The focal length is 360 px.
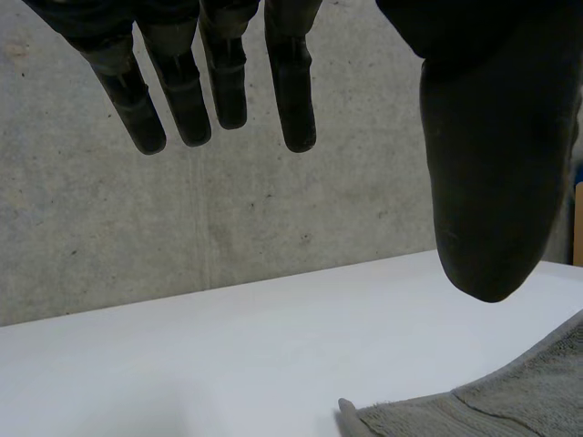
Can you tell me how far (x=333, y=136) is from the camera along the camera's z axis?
2.519 ft

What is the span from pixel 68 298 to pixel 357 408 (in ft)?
1.652

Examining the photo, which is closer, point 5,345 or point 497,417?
point 497,417

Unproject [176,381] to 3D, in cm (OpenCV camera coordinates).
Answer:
(-11.3, 15.7, 34.6)

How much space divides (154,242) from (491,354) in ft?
1.727

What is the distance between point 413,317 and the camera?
0.472 m

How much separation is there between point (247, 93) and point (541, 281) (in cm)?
61.6

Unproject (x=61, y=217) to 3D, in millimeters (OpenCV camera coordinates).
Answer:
(-365, -7, 561)

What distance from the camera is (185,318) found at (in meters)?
0.525

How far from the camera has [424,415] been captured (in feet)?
0.880

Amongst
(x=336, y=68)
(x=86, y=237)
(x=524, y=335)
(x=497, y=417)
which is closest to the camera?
(x=497, y=417)

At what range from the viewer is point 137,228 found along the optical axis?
611 mm

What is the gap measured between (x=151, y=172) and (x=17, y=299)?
0.282 m

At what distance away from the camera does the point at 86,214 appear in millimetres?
576

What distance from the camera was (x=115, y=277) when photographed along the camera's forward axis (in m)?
0.601

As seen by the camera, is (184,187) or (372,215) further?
(372,215)

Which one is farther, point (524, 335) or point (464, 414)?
point (524, 335)

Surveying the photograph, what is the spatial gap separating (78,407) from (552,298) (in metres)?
0.600

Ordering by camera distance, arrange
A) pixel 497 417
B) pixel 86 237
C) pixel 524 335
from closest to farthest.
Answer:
pixel 497 417, pixel 524 335, pixel 86 237

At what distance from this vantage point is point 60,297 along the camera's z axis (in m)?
0.568

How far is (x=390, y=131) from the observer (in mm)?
833

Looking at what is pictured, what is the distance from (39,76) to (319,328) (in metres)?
0.553

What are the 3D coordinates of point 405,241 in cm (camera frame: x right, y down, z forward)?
(27.9, 5.0, 88.0)
